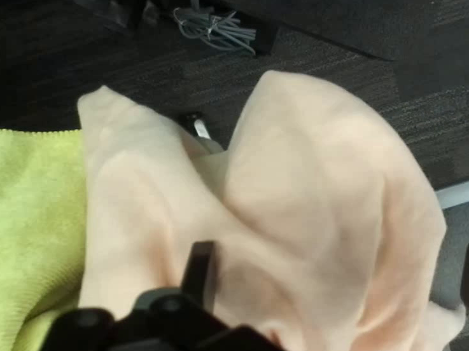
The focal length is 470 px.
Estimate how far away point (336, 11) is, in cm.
29.2
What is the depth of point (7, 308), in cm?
18.8
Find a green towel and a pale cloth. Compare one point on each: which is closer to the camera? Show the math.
Green towel: at (0, 243), depth ≈ 20.8 cm
Pale cloth: at (311, 202), depth ≈ 17.6 cm
Comparison: 17.6 < 20.8
Closer to the camera: pale cloth
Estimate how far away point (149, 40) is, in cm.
118.8
